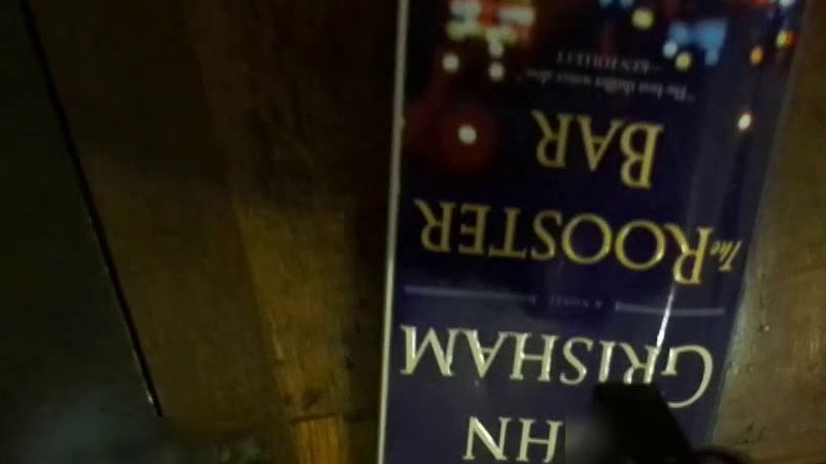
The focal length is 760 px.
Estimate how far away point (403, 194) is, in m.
0.195
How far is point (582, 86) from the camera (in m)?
0.189
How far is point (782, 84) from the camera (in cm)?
19.5
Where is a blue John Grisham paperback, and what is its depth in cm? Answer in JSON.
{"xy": [595, 72], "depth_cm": 18.8}
